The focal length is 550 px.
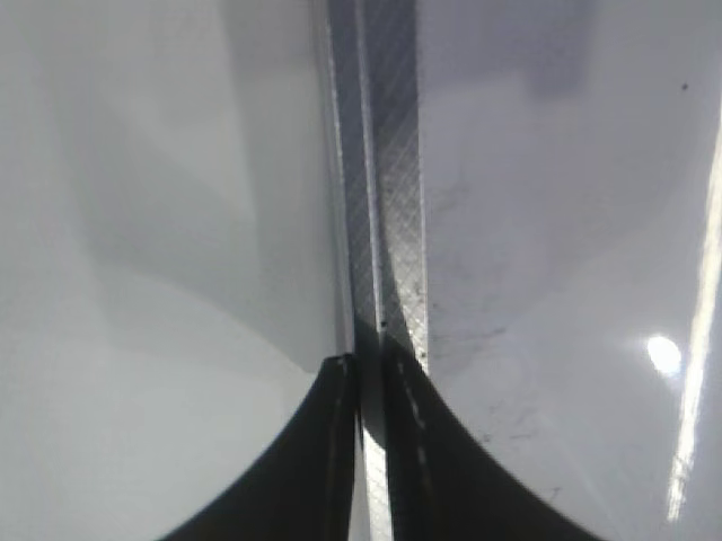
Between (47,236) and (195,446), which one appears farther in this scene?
(195,446)

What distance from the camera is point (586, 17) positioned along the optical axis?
98 mm

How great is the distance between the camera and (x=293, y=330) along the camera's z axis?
11.5 centimetres

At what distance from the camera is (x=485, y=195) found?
0.11 metres

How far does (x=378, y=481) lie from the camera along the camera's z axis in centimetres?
13.0

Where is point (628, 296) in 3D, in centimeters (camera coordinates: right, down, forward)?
(5.8, 1.0, 12.2)

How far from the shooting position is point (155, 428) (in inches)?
4.64

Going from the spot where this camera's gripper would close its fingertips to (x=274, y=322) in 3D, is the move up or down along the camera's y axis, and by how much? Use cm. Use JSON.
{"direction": "up", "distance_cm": 2.1}

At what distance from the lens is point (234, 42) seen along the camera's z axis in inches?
3.68

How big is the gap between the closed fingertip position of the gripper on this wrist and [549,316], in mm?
44

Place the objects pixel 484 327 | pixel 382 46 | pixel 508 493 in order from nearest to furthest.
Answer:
pixel 508 493 → pixel 382 46 → pixel 484 327

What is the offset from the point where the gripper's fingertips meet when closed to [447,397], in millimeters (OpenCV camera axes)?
(16, -3, 4)

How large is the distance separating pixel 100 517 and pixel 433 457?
87 mm

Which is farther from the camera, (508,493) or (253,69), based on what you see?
(253,69)

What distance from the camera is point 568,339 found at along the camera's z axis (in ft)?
0.41

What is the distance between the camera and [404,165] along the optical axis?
102 mm

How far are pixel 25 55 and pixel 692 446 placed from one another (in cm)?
16.9

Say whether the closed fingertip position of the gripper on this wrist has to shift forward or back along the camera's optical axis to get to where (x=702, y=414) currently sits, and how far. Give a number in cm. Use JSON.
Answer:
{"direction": "forward", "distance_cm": 2.0}

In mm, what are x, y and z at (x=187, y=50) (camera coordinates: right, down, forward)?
(-29, -33, 93)

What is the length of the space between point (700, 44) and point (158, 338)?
0.12 metres

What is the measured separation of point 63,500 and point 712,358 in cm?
15.1

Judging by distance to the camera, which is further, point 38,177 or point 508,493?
point 38,177

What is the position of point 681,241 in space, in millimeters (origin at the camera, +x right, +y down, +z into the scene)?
(68, -2, 119)

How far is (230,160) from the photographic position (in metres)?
0.10

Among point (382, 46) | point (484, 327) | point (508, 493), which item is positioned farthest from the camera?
point (484, 327)

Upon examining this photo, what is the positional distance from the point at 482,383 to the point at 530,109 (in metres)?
0.06
